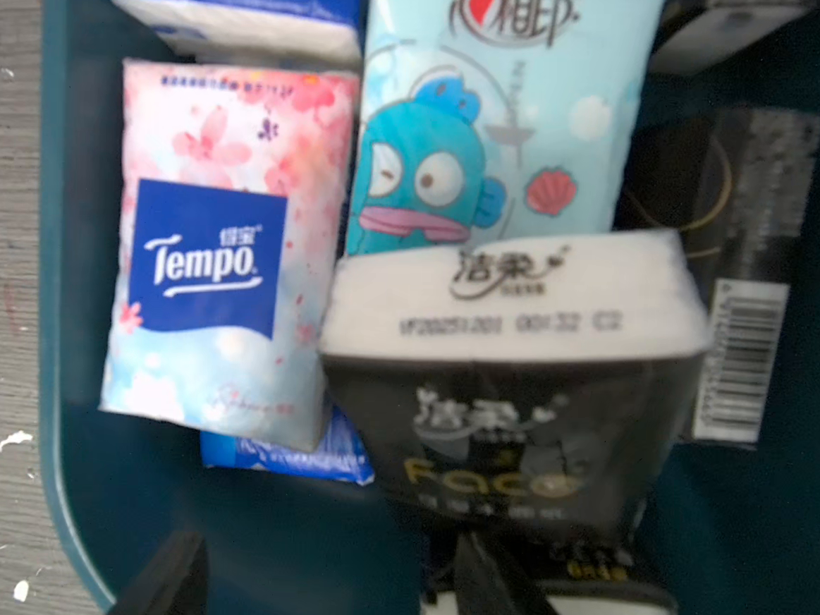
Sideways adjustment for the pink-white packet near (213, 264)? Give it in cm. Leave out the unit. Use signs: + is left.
+2.7

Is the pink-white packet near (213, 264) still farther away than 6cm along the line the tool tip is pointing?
No

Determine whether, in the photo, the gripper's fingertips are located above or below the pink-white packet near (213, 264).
Below

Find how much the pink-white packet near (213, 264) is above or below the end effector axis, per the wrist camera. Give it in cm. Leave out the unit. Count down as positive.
-4.7

